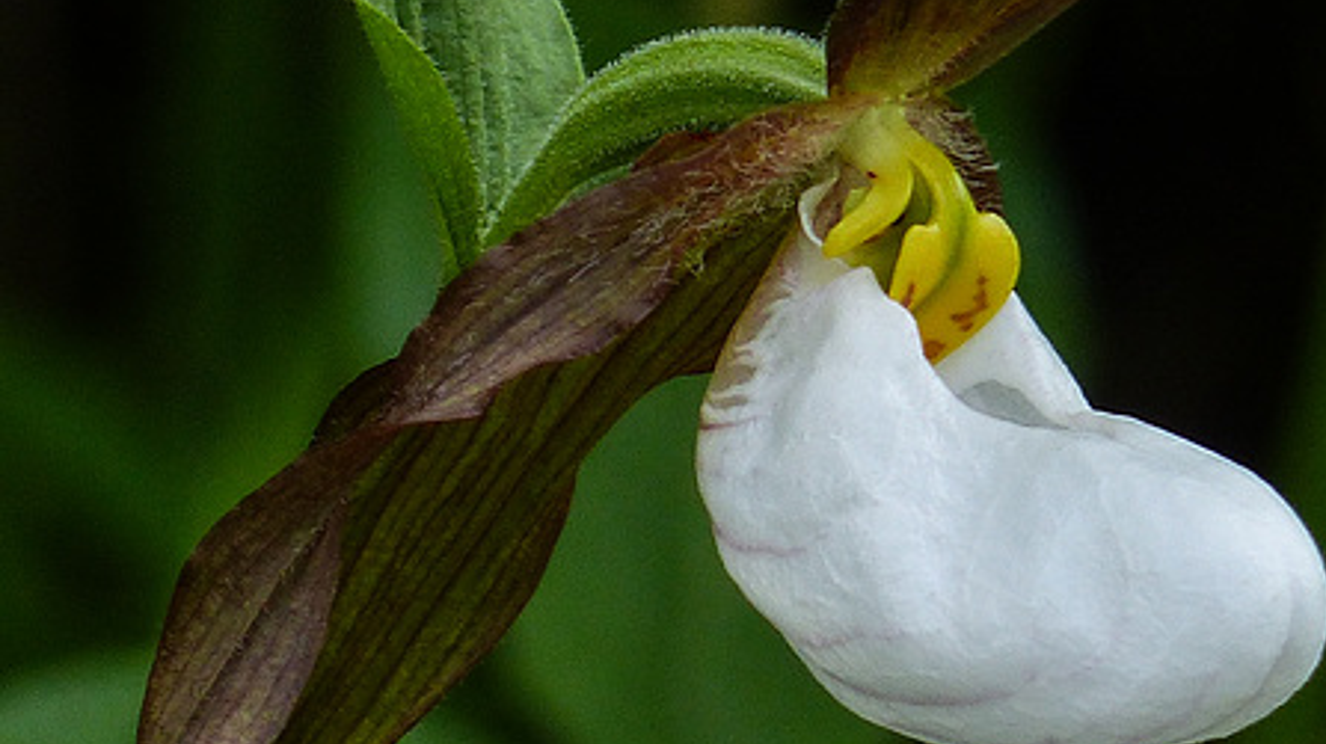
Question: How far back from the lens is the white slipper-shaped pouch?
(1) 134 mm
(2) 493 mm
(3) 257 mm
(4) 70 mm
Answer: 1

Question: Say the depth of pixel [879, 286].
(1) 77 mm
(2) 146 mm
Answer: 2

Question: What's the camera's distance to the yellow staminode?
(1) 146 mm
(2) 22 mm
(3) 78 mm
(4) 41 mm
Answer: 1

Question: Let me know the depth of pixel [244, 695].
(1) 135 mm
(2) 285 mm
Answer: 1

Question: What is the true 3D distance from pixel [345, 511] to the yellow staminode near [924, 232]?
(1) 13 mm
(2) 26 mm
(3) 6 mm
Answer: 2

